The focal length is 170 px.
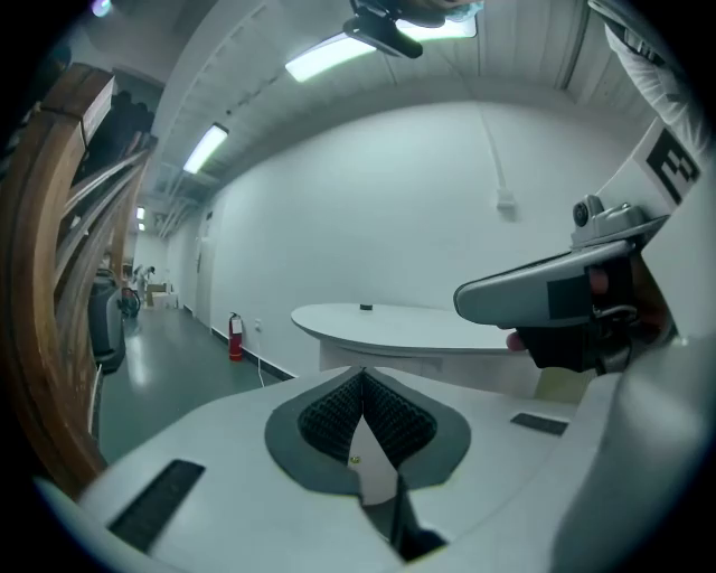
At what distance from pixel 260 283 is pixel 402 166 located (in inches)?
55.71

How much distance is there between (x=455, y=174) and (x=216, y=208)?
3.025m

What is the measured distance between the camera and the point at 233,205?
5.647ft

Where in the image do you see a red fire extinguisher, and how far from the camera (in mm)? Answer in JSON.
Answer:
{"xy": [234, 336], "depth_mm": 1327}

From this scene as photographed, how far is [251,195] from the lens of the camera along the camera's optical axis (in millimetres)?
1547

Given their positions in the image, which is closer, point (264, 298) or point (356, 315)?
point (356, 315)

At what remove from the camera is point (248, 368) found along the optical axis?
1248mm

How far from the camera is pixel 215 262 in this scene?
1.817m

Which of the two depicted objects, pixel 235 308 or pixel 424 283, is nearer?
pixel 424 283

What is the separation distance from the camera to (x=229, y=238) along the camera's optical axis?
1.670 m

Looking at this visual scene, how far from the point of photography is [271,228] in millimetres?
1335

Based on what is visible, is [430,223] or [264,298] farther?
[264,298]

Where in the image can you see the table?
(403, 325)

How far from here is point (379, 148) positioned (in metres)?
0.963

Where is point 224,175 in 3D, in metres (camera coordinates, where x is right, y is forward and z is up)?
(-2.224, 2.029, 1.809)

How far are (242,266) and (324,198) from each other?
3.616 ft

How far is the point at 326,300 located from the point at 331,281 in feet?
0.419

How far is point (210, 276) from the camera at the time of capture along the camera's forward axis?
6.111 feet

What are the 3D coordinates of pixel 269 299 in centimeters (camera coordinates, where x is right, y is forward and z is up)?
(-75.0, 129.1, -11.6)
